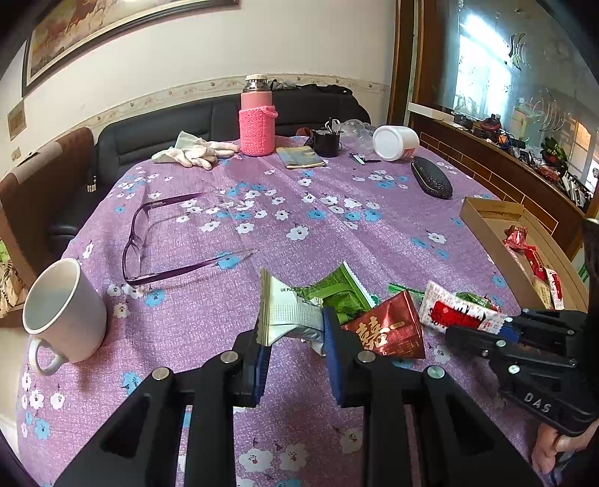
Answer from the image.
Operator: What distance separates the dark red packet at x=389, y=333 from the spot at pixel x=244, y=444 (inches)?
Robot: 4.9 in.
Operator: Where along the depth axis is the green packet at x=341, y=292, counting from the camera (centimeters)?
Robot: 17.5 cm.
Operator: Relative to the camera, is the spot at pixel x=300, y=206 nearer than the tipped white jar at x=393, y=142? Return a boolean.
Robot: True
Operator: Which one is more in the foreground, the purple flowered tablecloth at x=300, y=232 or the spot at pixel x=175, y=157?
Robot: The purple flowered tablecloth at x=300, y=232.
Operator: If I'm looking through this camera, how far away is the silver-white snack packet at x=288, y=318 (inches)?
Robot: 3.8 in.
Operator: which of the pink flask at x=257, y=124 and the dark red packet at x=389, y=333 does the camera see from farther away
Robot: The pink flask.
